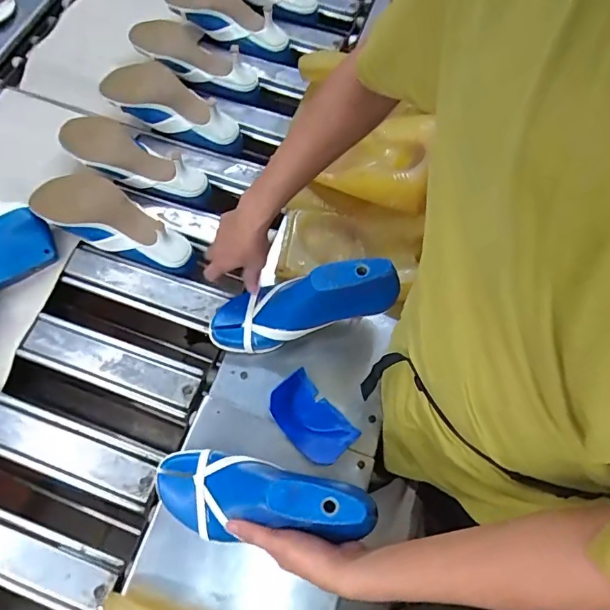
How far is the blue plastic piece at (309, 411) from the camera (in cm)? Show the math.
Endpoints: (279, 384), (342, 454)
Physical size ~ 12.8 cm
Size in the image = sqrt((342 - 279)**2 + (454 - 384)**2) = 94 px
Focal length ~ 470 px
Depth = focal length * physical size / size in the image = 470 * 12.8 / 94 = 64.0 cm
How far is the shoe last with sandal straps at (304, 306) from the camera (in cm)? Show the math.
Endpoints: (210, 336), (398, 274)
Physical size ~ 26.7 cm
Size in the image = sqrt((398 - 210)**2 + (336 - 274)**2) = 198 px
Depth = focal length * physical size / size in the image = 470 * 26.7 / 198 = 63.4 cm
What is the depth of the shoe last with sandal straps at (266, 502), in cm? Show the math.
Endpoints: (155, 486), (376, 523)
Physical size ~ 25.3 cm
Size in the image = sqrt((376 - 155)**2 + (523 - 486)**2) = 224 px
Depth = focal length * physical size / size in the image = 470 * 25.3 / 224 = 53.1 cm
